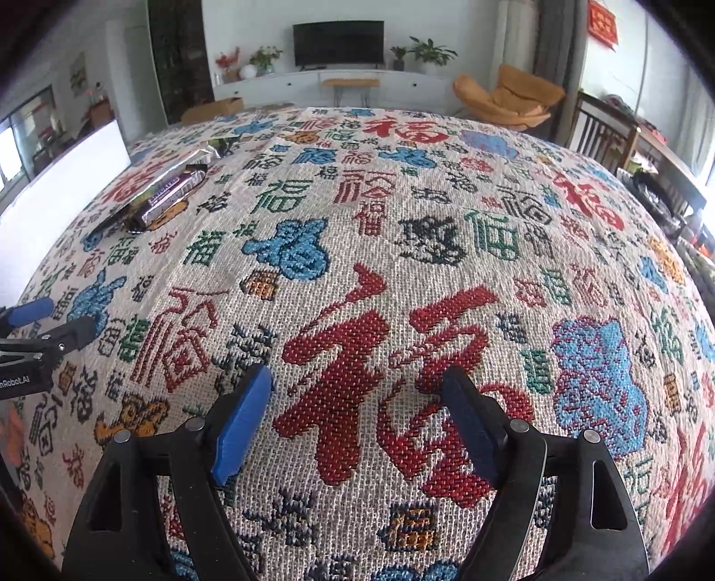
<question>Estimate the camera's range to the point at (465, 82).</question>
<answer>53.1 inches</answer>
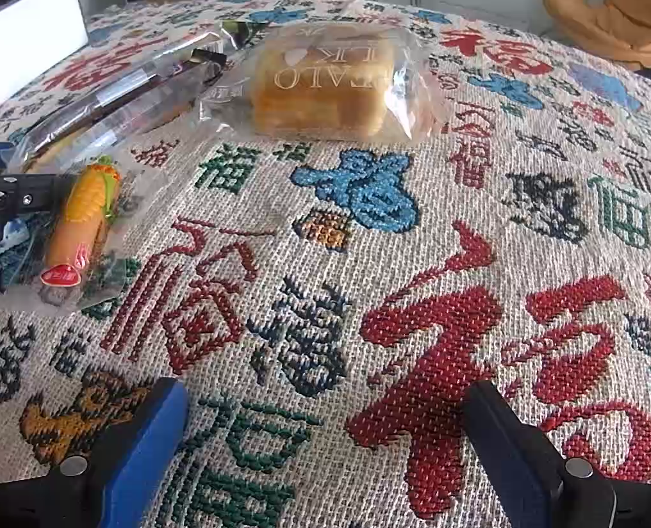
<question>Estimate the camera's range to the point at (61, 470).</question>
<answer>2.4 inches</answer>
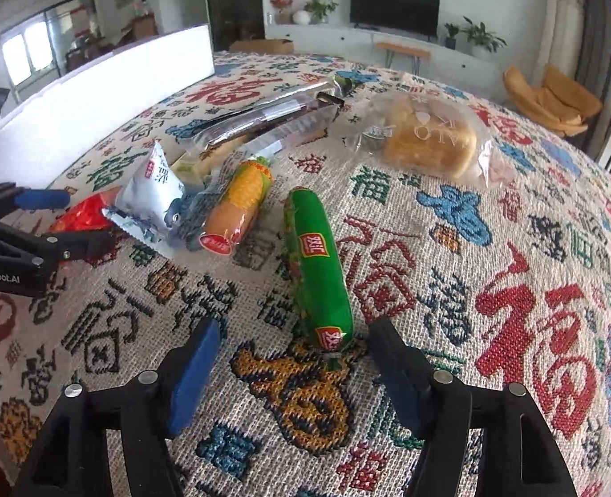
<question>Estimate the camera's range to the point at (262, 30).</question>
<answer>90.7 inches</answer>
